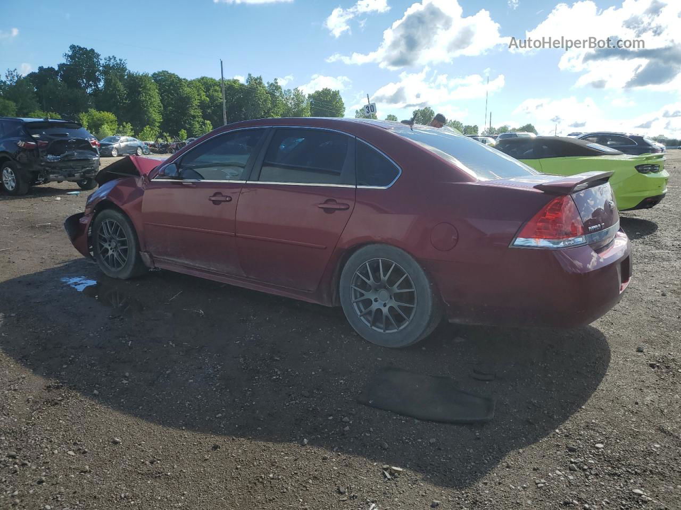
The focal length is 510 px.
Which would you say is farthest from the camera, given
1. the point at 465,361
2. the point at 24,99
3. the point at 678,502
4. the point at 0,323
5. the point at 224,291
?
the point at 24,99

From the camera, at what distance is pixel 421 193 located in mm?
3344

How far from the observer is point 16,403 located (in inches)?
113

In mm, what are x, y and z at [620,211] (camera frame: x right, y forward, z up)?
(4908, 8938, 761)

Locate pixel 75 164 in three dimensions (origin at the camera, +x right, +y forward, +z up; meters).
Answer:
(-6.35, 12.18, 2.16)

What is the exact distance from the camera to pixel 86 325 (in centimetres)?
403

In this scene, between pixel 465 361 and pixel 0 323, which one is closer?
pixel 465 361

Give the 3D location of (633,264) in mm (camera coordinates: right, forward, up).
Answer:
(3492, 6059, -117)

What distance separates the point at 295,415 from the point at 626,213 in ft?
30.0

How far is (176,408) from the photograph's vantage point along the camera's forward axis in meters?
2.87

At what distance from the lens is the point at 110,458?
7.94 feet

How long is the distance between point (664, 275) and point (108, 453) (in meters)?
5.51

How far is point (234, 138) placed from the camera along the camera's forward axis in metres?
4.38

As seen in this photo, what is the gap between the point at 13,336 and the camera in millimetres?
3801

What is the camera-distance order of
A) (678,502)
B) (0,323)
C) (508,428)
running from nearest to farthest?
(678,502), (508,428), (0,323)

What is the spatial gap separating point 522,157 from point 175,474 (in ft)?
26.3

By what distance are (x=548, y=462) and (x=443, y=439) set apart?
0.50 metres

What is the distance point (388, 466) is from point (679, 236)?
22.9 feet

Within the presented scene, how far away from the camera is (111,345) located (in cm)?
368

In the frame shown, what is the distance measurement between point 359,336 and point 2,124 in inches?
479

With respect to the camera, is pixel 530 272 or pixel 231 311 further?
pixel 231 311

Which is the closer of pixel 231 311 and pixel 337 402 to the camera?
pixel 337 402

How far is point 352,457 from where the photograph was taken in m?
2.45
